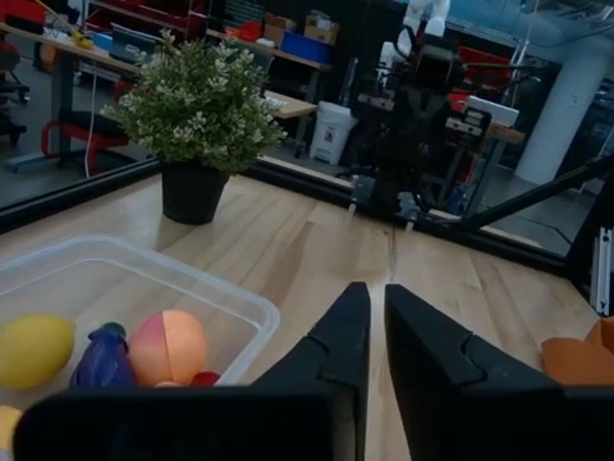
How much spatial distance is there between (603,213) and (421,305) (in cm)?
79.7

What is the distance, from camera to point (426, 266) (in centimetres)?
63.5

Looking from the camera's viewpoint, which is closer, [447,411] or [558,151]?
[447,411]

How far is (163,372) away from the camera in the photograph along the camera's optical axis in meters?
0.27

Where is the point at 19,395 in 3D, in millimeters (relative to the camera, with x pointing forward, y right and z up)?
(259, -171, -99)

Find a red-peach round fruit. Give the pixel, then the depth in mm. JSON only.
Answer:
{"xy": [168, 346], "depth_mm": 274}

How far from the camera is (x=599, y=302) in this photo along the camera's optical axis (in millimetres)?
697

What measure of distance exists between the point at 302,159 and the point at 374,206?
165.80 inches

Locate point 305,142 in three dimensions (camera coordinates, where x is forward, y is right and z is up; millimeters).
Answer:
(5113, -12, 1072)

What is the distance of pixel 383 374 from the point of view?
1.145 ft

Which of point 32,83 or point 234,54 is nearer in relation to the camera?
point 234,54

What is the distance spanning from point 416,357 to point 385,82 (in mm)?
550

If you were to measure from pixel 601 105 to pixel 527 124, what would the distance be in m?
0.89

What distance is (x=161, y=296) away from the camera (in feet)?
1.22

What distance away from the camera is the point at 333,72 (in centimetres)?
524.5

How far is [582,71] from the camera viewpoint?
186.55 inches

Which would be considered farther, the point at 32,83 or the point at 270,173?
the point at 32,83

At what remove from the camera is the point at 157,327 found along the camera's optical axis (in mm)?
281
